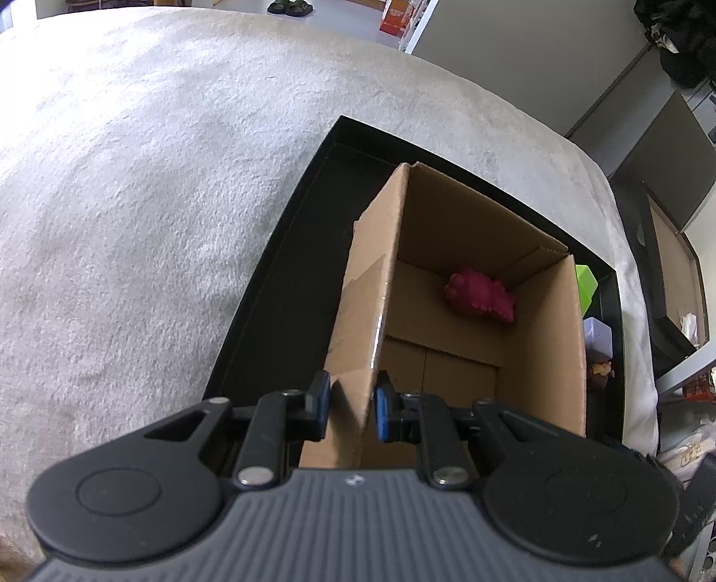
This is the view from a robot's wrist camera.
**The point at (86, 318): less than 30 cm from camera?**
Yep.

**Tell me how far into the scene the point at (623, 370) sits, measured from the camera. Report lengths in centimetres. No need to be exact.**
28 cm.

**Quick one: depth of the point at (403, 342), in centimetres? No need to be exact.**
23 cm.

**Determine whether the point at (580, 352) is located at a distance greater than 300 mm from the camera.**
Nope.

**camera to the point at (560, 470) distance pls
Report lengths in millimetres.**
55 mm.

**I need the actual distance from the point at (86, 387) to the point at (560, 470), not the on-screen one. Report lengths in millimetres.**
252 mm.

